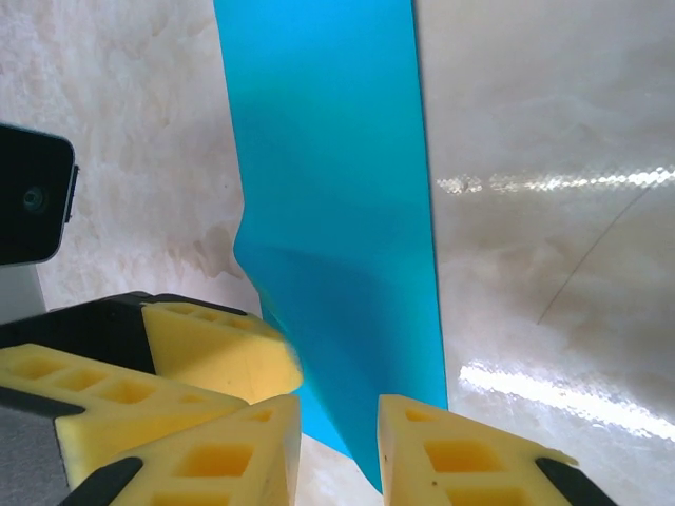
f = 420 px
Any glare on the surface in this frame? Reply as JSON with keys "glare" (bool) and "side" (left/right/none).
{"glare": true, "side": "right"}

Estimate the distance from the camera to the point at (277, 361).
Roughly 0.144 meters

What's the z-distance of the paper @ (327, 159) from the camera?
Roughly 0.144 meters

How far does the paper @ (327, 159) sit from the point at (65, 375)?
Roughly 0.100 meters

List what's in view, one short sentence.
A folded blue sheet on a glossy marbled surface, yellow gripper fingers with black parts, and a dark phone-like device at the left edge.

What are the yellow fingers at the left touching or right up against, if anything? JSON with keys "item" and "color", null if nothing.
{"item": "folded sheet", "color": "blue"}

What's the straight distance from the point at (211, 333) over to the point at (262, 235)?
Roughly 0.055 meters

